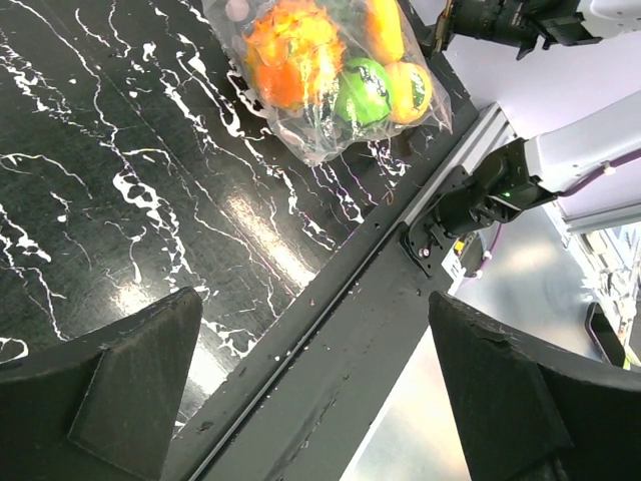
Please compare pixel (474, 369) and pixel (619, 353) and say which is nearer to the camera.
pixel (474, 369)
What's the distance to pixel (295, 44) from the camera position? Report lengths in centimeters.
37.4 cm
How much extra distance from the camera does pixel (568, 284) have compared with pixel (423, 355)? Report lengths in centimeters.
24.0 cm
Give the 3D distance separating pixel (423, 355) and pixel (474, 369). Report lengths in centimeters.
41.5 cm
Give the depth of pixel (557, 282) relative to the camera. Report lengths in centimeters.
71.7 cm
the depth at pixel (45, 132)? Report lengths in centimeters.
32.3 cm
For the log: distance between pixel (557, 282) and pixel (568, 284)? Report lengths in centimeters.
4.1 cm
